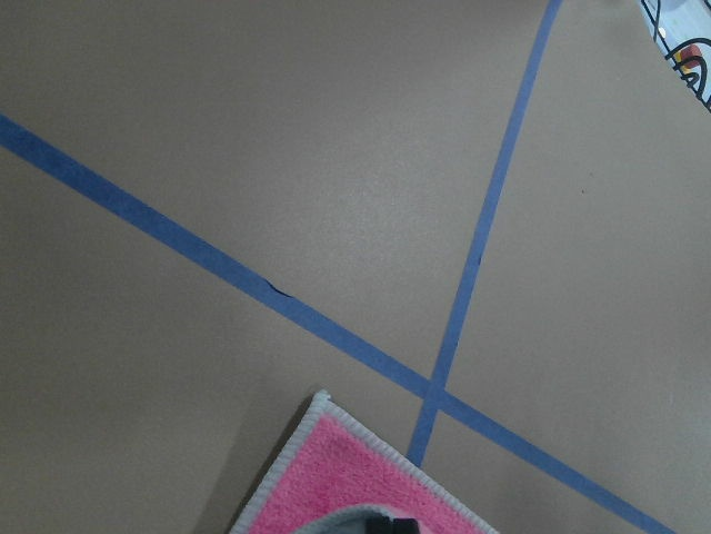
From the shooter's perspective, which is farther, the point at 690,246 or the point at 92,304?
the point at 690,246

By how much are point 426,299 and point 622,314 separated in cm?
17.5

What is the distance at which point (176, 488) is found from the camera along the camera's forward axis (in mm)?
188

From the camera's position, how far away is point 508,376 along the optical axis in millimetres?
288

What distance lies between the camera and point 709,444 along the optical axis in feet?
1.252

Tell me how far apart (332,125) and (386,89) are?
0.046m

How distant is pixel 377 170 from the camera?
269 millimetres

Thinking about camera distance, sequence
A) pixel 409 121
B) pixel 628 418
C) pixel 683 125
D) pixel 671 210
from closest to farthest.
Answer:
1. pixel 409 121
2. pixel 628 418
3. pixel 671 210
4. pixel 683 125

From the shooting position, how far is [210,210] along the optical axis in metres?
0.216

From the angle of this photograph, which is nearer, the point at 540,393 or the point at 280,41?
the point at 280,41

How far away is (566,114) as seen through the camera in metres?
0.372

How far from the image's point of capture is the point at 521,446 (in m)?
0.280

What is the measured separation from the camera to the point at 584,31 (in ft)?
1.345

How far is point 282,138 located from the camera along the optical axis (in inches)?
9.53

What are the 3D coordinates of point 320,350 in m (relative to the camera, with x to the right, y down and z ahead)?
(-0.016, 0.036, 0.229)

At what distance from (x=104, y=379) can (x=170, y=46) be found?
0.141 meters

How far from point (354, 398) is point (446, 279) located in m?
0.086

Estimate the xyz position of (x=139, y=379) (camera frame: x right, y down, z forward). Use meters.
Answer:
(-0.079, 0.041, 0.189)

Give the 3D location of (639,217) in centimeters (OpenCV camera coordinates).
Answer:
(21.8, -4.0, 39.6)

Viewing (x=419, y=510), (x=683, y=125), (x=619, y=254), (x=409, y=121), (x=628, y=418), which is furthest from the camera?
(x=683, y=125)

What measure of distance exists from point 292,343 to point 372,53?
0.166 m

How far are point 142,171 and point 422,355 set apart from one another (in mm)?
153
